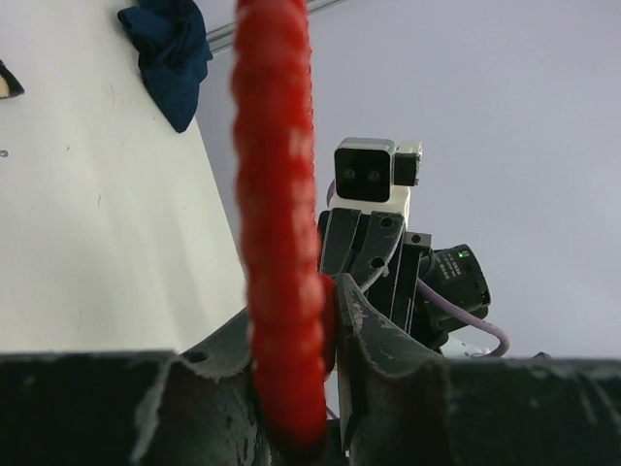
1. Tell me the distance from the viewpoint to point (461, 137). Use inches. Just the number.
29.5
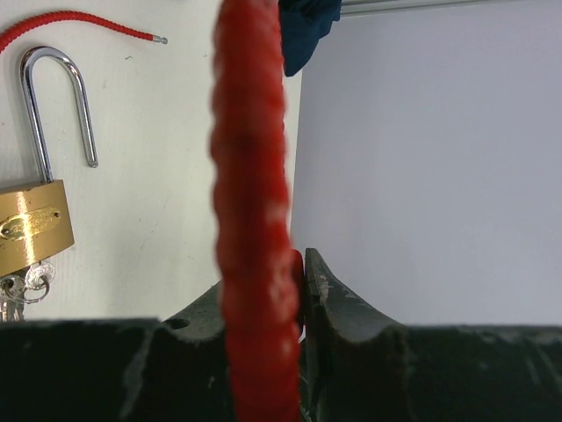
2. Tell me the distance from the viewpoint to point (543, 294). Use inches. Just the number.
25.8
